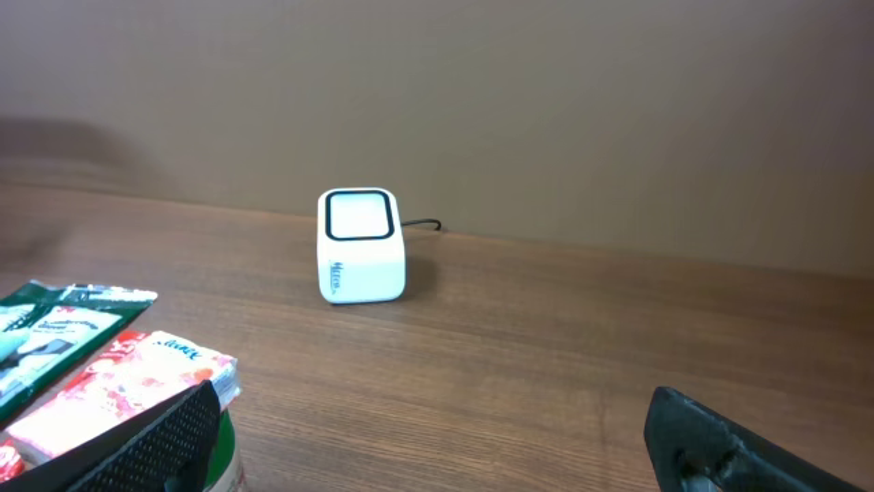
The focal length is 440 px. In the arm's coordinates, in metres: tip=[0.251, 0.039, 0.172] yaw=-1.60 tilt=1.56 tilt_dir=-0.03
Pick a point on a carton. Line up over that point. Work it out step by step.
Carton: pixel (123, 390)
Where the gripper would land: below the picture
Error right in the picture ≈ -0.135 m
Error up in the picture ≈ 0.077 m
Picture right, in the arm's axes = (cos(yaw), sin(yaw)) = (cos(-1.60), sin(-1.60)) = (-0.029, -1.000)
Picture up, in the arm's axes = (-sin(yaw), cos(yaw)) = (1.000, -0.029)
Move = error right · picture right + error up · picture up = -0.135 · (-0.029, -1.000) + 0.077 · (1.000, -0.029) = (0.081, 0.133) m
Target = tip + move = (0.251, 0.039) + (0.081, 0.133) = (0.332, 0.172) m
Length of the move = √(0.081² + 0.133²) = 0.156 m
Lined up to begin with (within 0.02 m)? 0.156 ≥ 0.02, so no
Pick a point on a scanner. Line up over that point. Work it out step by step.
Scanner: pixel (363, 246)
Where the gripper would land: below the picture
Error right in the picture ≈ -0.068 m
Error up in the picture ≈ 0.338 m
Picture right, in the arm's axes = (cos(yaw), sin(yaw)) = (cos(-1.60), sin(-1.60)) = (-0.029, -1.000)
Picture up, in the arm's axes = (-sin(yaw), cos(yaw)) = (1.000, -0.029)
Move = error right · picture right + error up · picture up = -0.068 · (-0.029, -1.000) + 0.338 · (1.000, -0.029) = (0.340, 0.058) m
Target = tip + move = (0.251, 0.039) + (0.340, 0.058) = (0.591, 0.097) m
Length of the move = √(0.340² + 0.058²) = 0.345 m
Lined up to begin with (within 0.02 m)? 0.345 ≥ 0.02, so no
